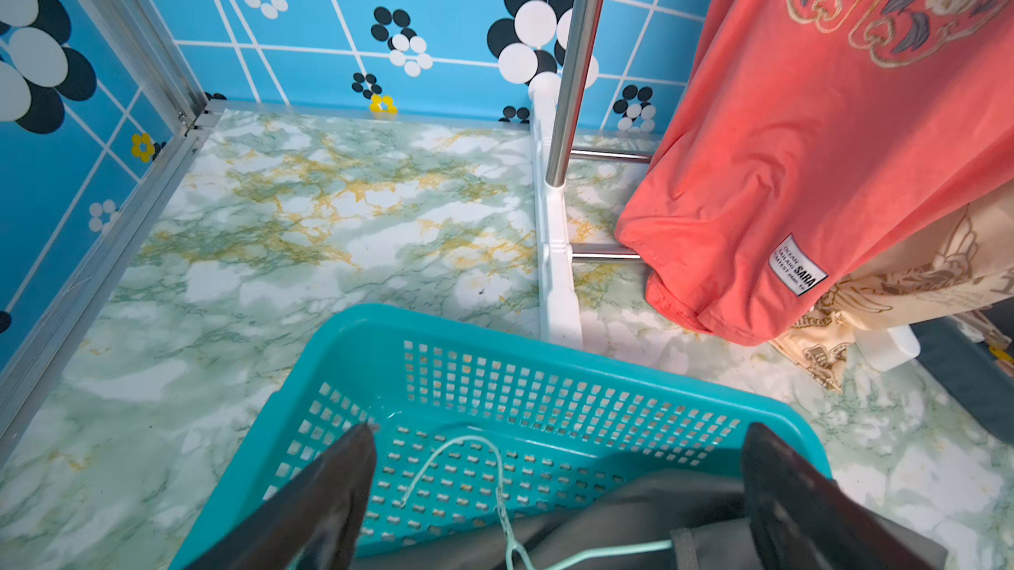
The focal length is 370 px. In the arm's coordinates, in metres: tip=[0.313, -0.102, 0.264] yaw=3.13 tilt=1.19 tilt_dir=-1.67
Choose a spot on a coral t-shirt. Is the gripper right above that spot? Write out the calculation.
Coral t-shirt: pixel (874, 95)
Where the gripper would land: (486, 526)
Error right in the picture ≈ 0.267 m
Error up in the picture ≈ 0.247 m
Picture right, in the arm's axes = (cos(yaw), sin(yaw)) = (cos(3.13), sin(3.13)) = (-1.000, 0.012)
Picture up, in the arm's axes = (-sin(yaw), cos(yaw)) = (-0.012, -1.000)
Move = error right · picture right + error up · picture up = 0.267 · (-1.000, 0.012) + 0.247 · (-0.012, -1.000) = (-0.270, -0.244) m
Goal = tip + move = (0.313, -0.102) + (-0.270, -0.244) = (0.043, -0.346) m
Length of the move = √((-0.270)² + (-0.244)²) = 0.364 m
Lined up (within 0.02 m)? 0.364 ≥ 0.02, so no
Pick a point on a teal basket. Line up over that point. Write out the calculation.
Teal basket: pixel (590, 422)
Where the gripper would land: (486, 526)
Error right in the picture ≈ 0.074 m
Error up in the picture ≈ 0.062 m
Picture right, in the arm's axes = (cos(yaw), sin(yaw)) = (cos(3.13), sin(3.13)) = (-1.000, 0.012)
Picture up, in the arm's axes = (-sin(yaw), cos(yaw)) = (-0.012, -1.000)
Move = error right · picture right + error up · picture up = 0.074 · (-1.000, 0.012) + 0.062 · (-0.012, -1.000) = (-0.075, -0.061) m
Goal = tip + move = (0.313, -0.102) + (-0.075, -0.061) = (0.238, -0.163) m
Length of the move = √((-0.075)² + (-0.061)²) = 0.097 m
Lined up to begin with (within 0.02 m)? 0.097 ≥ 0.02, so no
